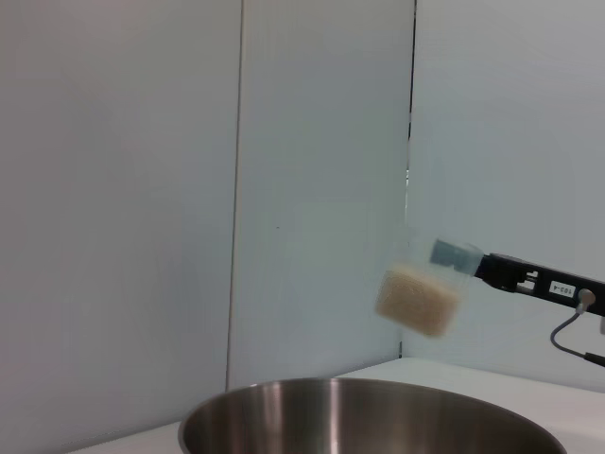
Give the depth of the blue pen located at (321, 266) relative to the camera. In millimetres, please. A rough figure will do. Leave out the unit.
Not in the image
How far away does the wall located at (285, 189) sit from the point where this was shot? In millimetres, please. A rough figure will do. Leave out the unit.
733
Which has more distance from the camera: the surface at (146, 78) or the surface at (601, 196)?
surface at (601, 196)
